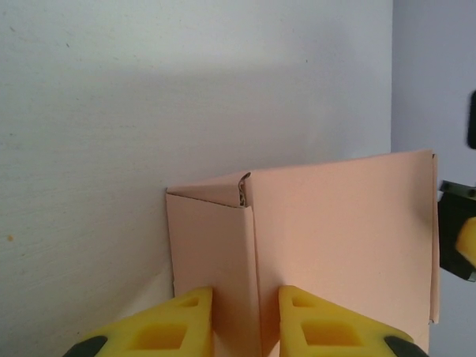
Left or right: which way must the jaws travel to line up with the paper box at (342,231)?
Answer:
Right
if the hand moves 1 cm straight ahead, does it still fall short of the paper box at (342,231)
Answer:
Yes
